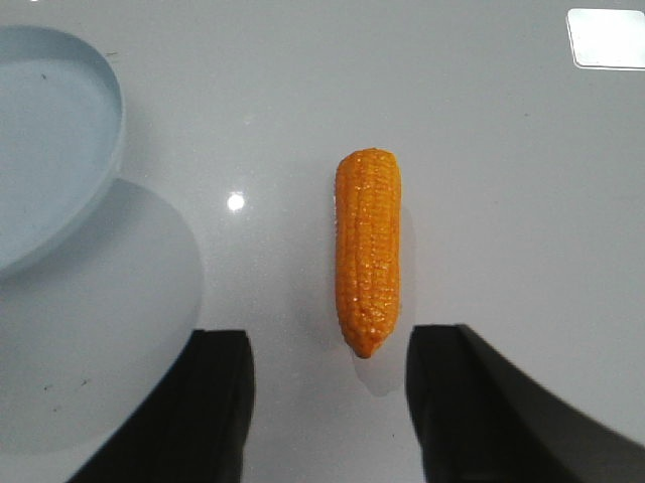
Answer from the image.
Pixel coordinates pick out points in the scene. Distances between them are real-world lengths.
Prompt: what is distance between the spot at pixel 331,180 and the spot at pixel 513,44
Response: 20.4 centimetres.

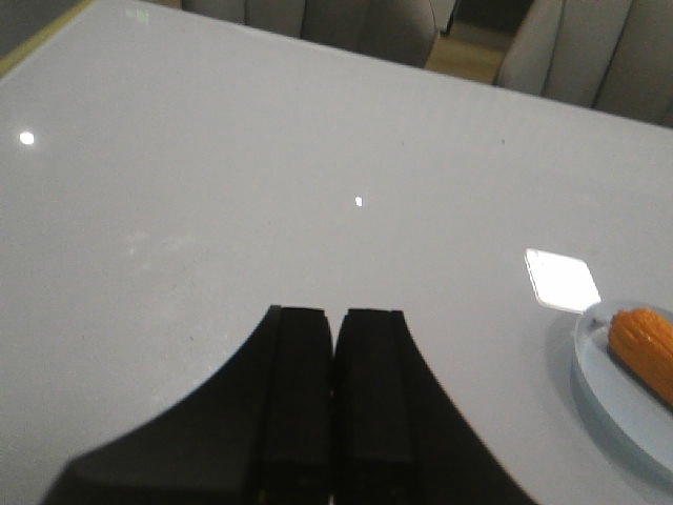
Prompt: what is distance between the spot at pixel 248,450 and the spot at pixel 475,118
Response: 77.2 centimetres.

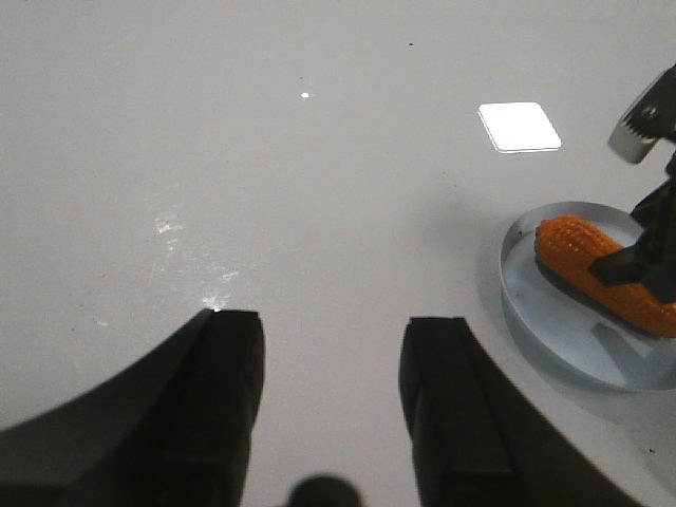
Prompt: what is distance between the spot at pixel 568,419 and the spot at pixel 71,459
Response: 38.7 centimetres.

